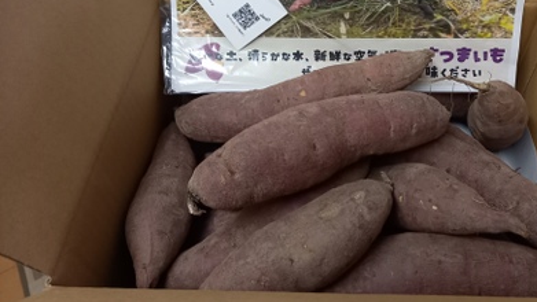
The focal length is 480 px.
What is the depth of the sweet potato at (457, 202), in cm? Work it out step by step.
Opposite edges: (369, 174), (526, 236)
True size ≈ 11.4 cm
Size in the image = √((526 - 369)² + (236 - 174)²) = 169 px
Depth = focal length × true size / size in the image = 480 × 11.4 / 169 = 32.4 cm
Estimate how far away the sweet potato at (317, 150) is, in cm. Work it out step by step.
Opposite edges: (190, 193), (437, 100)
True size ≈ 18.0 cm
Size in the image = √((437 - 190)² + (193 - 100)²) = 264 px
Depth = focal length × true size / size in the image = 480 × 18.0 / 264 = 32.7 cm
